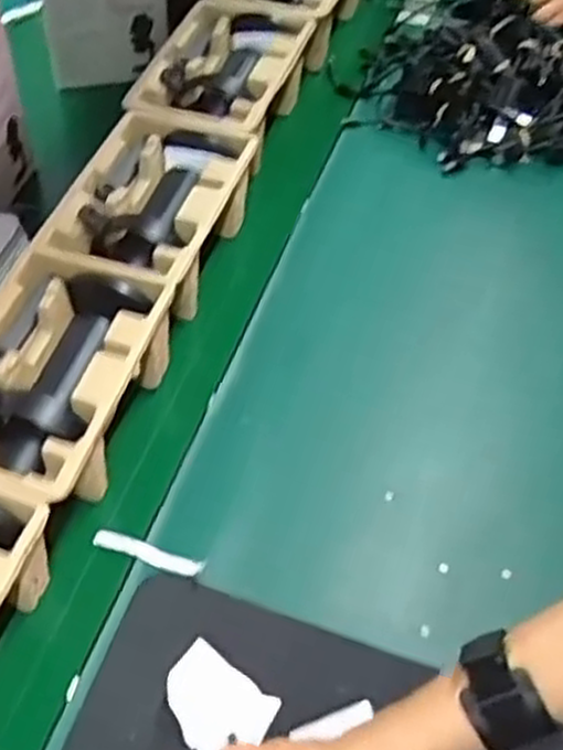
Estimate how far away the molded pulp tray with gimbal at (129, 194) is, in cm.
85.7
